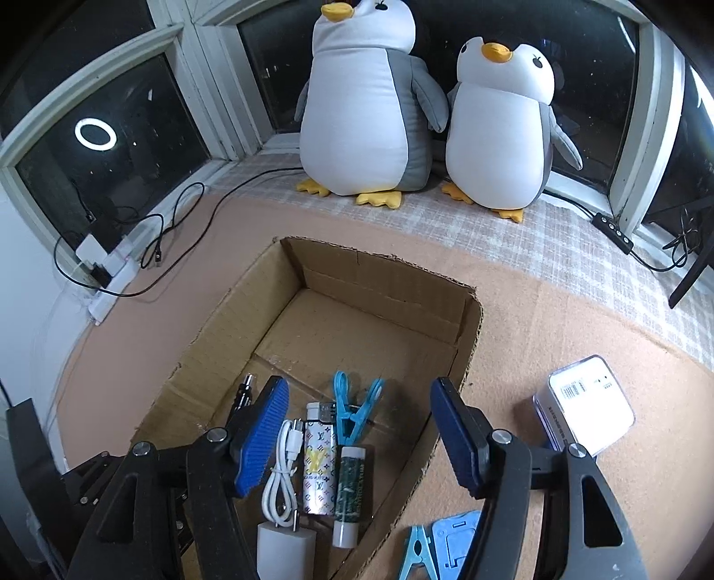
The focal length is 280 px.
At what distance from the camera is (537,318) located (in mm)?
204

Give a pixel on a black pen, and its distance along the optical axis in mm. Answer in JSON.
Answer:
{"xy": [244, 387], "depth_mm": 201}

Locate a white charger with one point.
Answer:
(286, 553)

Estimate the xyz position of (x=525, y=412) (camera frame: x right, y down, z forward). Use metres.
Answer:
(0.123, 0.076, 0.166)

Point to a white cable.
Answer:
(281, 473)

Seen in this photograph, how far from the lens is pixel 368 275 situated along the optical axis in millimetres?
200

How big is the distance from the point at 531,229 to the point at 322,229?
245mm

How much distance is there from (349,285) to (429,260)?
0.288 ft

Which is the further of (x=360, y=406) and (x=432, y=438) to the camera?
(x=360, y=406)

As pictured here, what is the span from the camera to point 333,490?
0.491 ft

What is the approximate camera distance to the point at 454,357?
192 mm

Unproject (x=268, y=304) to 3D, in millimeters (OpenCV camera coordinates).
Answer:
(-77, -4, 227)

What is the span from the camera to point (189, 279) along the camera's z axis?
306 millimetres

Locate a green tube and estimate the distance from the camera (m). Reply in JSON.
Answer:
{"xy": [350, 491], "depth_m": 0.143}

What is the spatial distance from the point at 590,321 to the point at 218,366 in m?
0.329

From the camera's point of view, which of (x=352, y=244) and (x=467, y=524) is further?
(x=352, y=244)

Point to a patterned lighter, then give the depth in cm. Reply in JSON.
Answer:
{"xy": [319, 460], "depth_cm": 16.2}

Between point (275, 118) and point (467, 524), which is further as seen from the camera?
point (275, 118)

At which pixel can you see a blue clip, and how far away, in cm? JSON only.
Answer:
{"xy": [357, 408], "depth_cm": 18.0}

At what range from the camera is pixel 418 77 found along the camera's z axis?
210 mm

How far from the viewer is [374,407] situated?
184mm

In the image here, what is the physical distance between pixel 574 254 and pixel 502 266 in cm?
10.2

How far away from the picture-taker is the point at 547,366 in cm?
18.0
